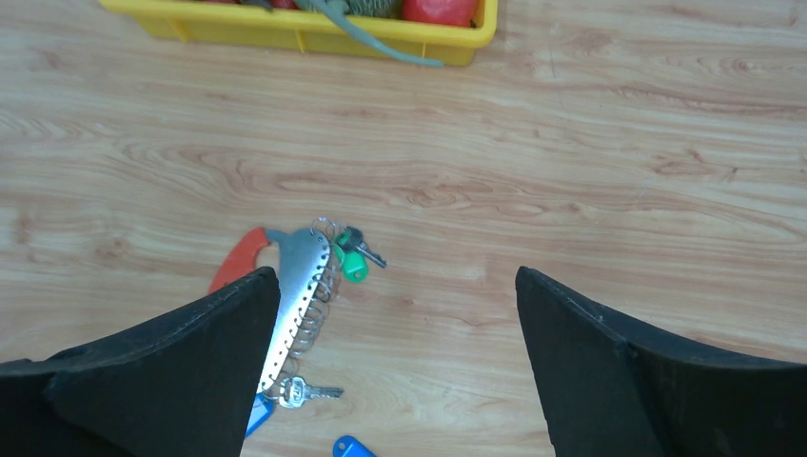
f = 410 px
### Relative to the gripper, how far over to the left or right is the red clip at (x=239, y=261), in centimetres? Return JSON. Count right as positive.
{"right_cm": -14.0}

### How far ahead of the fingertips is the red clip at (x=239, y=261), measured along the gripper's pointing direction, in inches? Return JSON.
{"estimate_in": 5.1}

